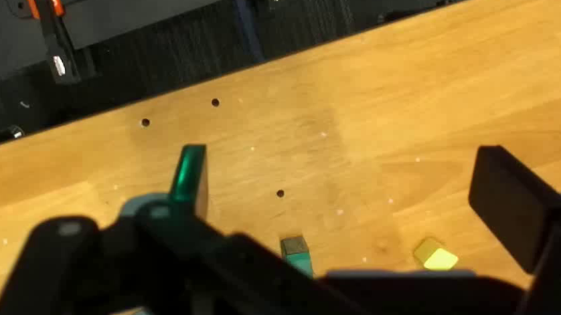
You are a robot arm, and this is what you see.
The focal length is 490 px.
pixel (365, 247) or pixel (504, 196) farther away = pixel (365, 247)
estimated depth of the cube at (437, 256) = 61.3 centimetres
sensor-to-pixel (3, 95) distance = 132.9 centimetres
